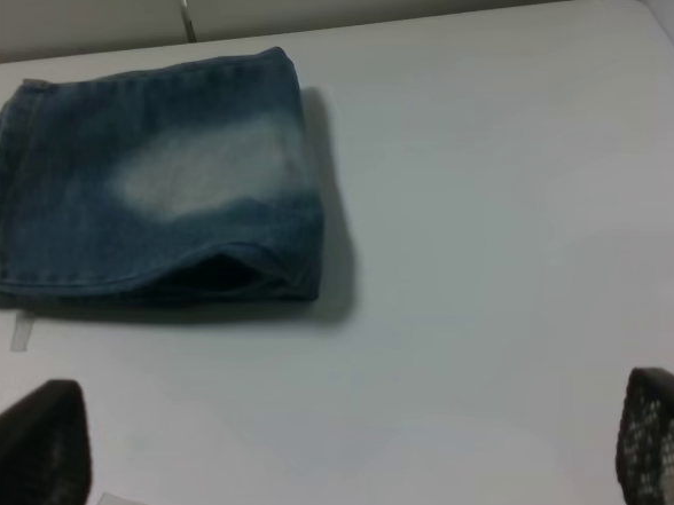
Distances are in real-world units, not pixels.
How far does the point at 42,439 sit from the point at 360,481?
29.2 cm

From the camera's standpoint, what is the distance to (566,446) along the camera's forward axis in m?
0.378

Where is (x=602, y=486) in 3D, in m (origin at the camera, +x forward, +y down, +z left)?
(0.362, 0.121, -0.137)

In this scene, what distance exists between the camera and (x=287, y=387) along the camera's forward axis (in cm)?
41.4

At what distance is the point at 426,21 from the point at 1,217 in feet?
1.347

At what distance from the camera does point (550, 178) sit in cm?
51.0

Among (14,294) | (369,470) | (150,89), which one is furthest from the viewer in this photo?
(150,89)

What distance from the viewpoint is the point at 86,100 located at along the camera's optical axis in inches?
21.35

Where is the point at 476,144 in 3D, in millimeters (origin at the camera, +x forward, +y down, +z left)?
(540, -84, -108)

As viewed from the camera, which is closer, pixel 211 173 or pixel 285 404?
pixel 285 404

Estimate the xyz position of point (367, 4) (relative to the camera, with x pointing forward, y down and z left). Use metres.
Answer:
(0.663, -0.237, -0.029)

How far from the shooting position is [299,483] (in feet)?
1.232

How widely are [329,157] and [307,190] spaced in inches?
3.06

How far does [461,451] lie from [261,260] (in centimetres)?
15.5

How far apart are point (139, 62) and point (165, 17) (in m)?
0.048

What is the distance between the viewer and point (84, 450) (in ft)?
0.393

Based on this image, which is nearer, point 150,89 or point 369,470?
point 369,470

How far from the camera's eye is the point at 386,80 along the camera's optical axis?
1.980 ft

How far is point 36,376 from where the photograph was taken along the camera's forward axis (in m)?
0.434

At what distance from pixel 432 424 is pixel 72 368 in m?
0.226

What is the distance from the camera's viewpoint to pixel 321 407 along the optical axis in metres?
0.404

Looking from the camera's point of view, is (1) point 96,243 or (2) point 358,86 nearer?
(1) point 96,243

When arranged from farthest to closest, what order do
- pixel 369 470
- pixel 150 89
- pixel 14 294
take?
pixel 150 89 > pixel 14 294 > pixel 369 470
